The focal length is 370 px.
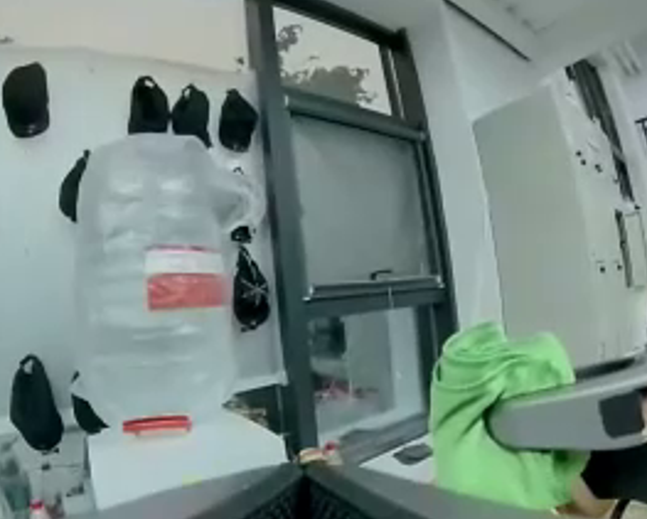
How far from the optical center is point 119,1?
1.178m

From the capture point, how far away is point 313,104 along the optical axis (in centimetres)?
152.1

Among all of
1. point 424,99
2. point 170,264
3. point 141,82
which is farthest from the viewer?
point 424,99

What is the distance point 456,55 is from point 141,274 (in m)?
1.999

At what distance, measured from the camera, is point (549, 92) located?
4.575 feet

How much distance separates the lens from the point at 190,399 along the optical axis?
531 millimetres

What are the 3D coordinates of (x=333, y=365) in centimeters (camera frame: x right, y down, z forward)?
(4.3, 44.0, 149.9)

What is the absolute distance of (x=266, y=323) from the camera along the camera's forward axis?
51.38 inches

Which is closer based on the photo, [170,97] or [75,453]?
[75,453]

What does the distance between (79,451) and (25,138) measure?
0.980 metres

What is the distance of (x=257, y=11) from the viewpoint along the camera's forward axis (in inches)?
56.81

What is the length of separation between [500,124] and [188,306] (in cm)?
163.9

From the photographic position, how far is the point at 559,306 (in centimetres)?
139.4

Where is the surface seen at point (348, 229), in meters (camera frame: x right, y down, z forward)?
(0.103, -0.124, 1.539)

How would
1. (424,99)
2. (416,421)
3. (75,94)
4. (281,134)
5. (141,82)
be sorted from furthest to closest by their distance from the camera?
(424,99) > (416,421) > (281,134) > (141,82) > (75,94)

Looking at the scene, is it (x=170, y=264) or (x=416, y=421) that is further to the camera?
(x=416, y=421)

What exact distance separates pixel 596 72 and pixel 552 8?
3542 millimetres

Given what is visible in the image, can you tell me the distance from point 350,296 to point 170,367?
1.012 metres

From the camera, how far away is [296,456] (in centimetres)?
114.9

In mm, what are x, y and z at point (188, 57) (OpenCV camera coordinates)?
(-517, -796, 1301)

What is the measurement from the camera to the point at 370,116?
1.719m

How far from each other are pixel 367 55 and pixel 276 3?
0.607 m

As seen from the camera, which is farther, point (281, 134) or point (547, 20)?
point (547, 20)
